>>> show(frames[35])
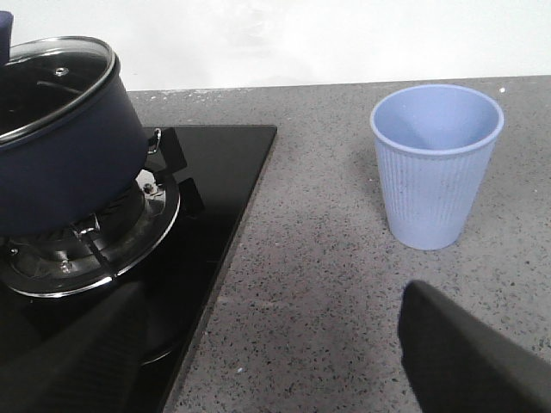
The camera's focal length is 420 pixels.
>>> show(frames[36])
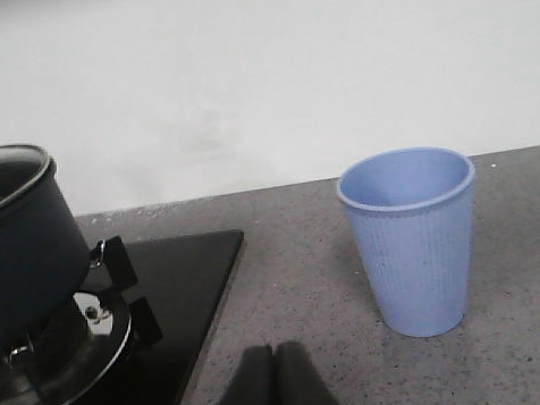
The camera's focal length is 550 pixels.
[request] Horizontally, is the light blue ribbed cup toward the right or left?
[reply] Right.
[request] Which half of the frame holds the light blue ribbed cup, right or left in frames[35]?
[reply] Right.
